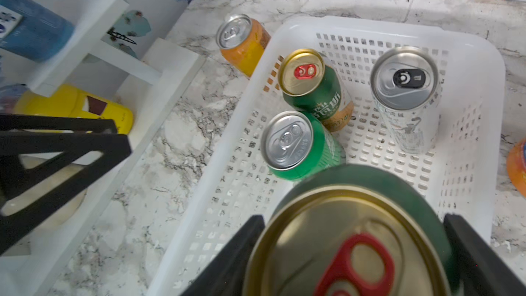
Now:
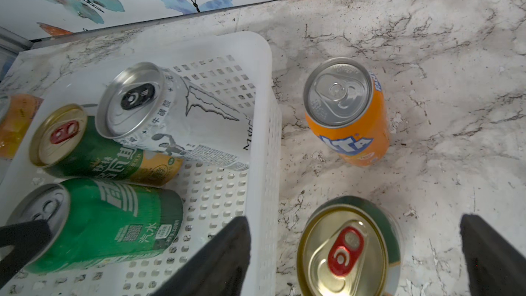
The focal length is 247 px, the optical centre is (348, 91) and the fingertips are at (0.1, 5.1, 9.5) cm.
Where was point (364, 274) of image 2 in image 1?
out of view
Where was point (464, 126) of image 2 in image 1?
out of view
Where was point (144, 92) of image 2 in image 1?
[417, 77]
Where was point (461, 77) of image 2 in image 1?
out of view
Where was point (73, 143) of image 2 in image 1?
[313, 84]
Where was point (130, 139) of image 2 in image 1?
[399, 114]
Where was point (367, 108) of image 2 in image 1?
out of view
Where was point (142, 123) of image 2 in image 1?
[418, 107]
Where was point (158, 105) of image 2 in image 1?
[431, 94]
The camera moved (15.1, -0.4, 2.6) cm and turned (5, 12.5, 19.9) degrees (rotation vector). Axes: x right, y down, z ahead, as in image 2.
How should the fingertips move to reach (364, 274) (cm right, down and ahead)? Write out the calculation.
In image 1: out of view, so can't triangulate
Depth by eye: about 13.6 cm
Right of the camera: about 0.9 cm
Down from the camera: about 9.4 cm
From the fingertips = (right, down, depth) - fingertips = (0.9, 9.4, 13.6) - (0.1, 5.1, 9.5) = (0.8, 4.3, 4.1) cm
Between the fingers? no
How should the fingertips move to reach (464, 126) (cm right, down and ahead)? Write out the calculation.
In image 1: out of view, so can't triangulate
Depth by eye: about 26.5 cm
Right of the camera: about 12.4 cm
Down from the camera: about 3.5 cm
From the fingertips = (right, down, depth) - fingertips = (12.4, 3.5, 26.5) - (0.1, 5.1, 9.5) = (12.3, -1.6, 17.0) cm
Between the fingers? no
